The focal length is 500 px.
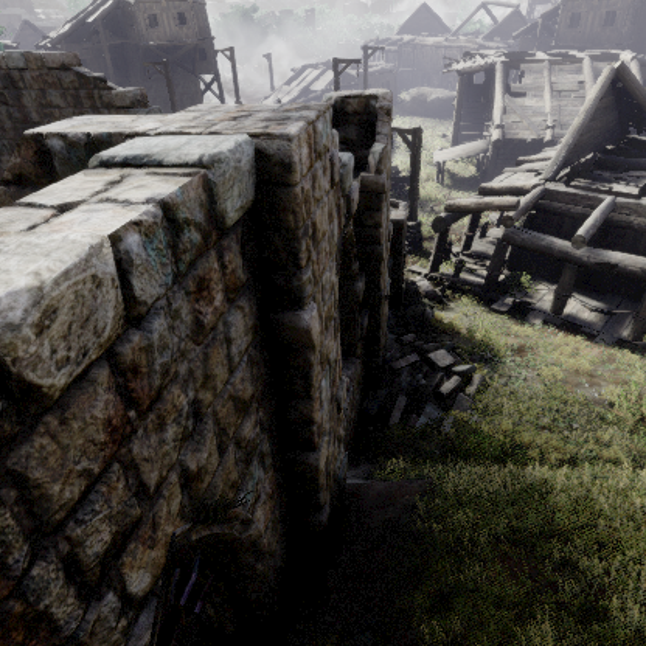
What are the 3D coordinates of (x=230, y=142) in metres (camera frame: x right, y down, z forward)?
(-0.57, -1.14, 3.19)

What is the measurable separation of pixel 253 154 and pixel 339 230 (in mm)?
3567

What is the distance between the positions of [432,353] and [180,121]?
9.34m

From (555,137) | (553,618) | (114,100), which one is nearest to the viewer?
(553,618)

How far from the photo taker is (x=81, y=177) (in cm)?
291

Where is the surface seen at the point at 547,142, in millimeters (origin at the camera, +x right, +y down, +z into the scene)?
(11480, -9197, 25219)

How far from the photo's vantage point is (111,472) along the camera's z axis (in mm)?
2270

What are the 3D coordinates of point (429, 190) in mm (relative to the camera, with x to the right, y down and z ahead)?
(5697, -7021, 26408)

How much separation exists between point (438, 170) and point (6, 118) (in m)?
20.4

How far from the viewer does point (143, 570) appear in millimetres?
2597

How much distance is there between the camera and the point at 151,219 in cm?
244

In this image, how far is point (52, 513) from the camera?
193cm

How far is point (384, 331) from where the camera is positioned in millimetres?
11229

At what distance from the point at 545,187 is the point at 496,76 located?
1559 cm

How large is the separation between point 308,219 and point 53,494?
8.75 ft

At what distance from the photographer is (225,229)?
3166 mm

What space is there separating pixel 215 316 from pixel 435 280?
1606 cm

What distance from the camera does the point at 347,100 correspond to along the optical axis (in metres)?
9.19

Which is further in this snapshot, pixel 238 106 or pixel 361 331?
pixel 361 331

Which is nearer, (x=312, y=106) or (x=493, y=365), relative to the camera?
(x=312, y=106)

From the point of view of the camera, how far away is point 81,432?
2.06 m

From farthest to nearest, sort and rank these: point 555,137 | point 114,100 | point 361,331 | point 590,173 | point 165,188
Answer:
1. point 555,137
2. point 590,173
3. point 114,100
4. point 361,331
5. point 165,188

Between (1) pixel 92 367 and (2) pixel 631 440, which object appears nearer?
(1) pixel 92 367
